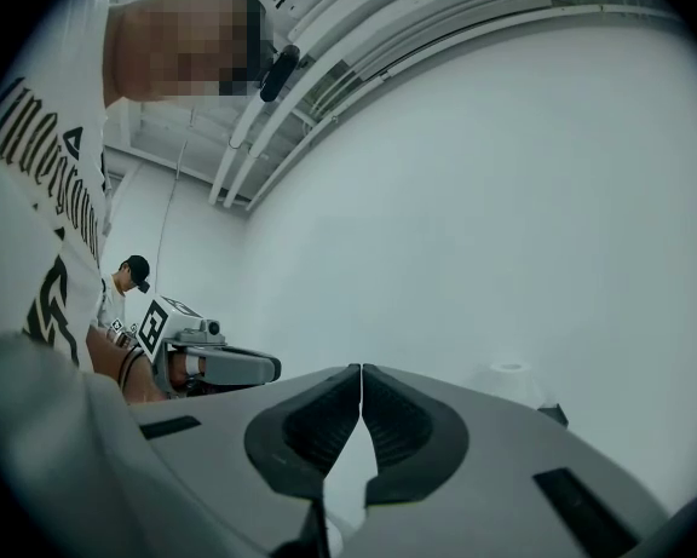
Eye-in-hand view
**How far from point (387, 219) is point (435, 374) in mm? No need to be exact.**
roughly 460 mm

**Tell me: the roll located at (511, 381) or point (415, 188), which is nearer the camera?**
the roll located at (511, 381)

**Point (206, 357) is how far from the camera in mm? No need to be exact.**
roughly 156 mm

**Out of point (430, 309) and point (311, 217), which is closer in?**
point (430, 309)

**Compute the depth of point (481, 337) in camera coordinates. Report lengths in mm. No need to be exact.**
roughly 317 mm

**In terms of distance to the camera, which is greater: point (387, 219) or point (435, 374)?**
point (387, 219)

**Calculate the distance from point (311, 217) to the roll located at (511, 381). Report lengths in mm. No need to be exact.**
roughly 987 mm

